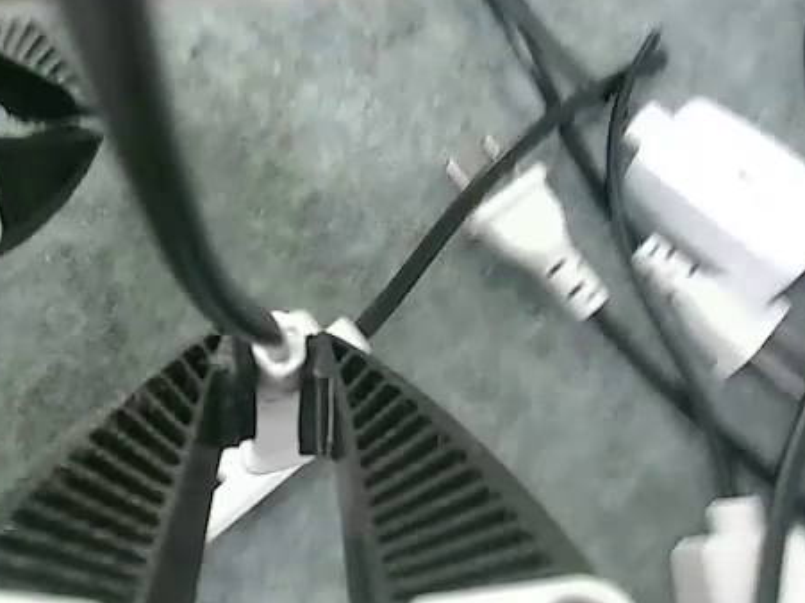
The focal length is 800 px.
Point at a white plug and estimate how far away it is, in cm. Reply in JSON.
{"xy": [522, 222], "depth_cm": 21.2}
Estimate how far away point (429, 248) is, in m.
0.215
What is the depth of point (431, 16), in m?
0.242
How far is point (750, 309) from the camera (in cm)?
21.1
